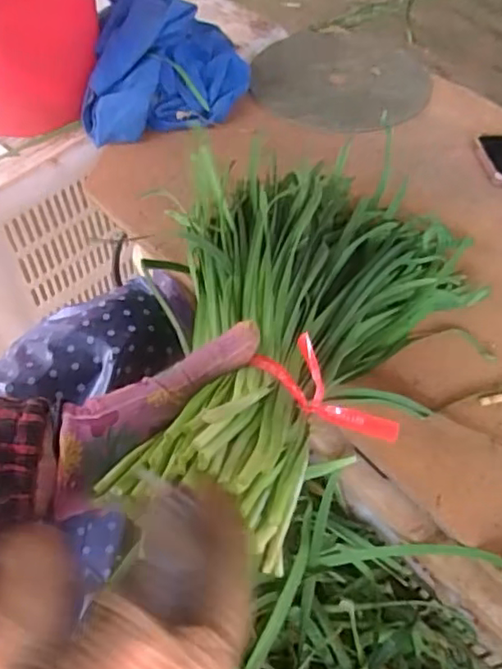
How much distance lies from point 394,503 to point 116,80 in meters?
0.524

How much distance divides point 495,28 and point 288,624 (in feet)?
5.458

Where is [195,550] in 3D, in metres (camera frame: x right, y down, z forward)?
(-0.017, 0.065, 0.183)

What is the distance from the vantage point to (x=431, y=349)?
512 millimetres

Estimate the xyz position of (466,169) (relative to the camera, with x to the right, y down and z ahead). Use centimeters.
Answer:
(22.5, -17.3, 66.8)

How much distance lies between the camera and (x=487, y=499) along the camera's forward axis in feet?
1.446

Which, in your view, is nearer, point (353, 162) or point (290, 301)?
point (290, 301)

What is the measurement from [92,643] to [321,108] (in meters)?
0.664

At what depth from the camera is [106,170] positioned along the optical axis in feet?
2.152

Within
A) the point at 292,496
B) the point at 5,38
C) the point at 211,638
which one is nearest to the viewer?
the point at 211,638

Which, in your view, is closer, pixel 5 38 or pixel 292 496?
pixel 292 496

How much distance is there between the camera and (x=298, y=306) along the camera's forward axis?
15.89 inches

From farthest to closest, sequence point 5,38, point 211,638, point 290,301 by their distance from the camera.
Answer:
point 5,38 → point 290,301 → point 211,638

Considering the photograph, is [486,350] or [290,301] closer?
[290,301]

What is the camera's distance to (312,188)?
516 millimetres

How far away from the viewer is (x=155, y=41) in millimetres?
663

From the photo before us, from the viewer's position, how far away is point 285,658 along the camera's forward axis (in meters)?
0.445

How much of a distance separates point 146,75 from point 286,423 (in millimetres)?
500

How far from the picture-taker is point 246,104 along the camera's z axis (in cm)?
71.7

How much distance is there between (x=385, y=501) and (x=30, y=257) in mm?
464

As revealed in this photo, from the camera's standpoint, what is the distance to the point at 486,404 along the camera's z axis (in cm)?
48.6

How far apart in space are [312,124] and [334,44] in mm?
168

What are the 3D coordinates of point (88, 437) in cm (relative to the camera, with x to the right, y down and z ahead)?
(-8.9, 5.6, 32.8)
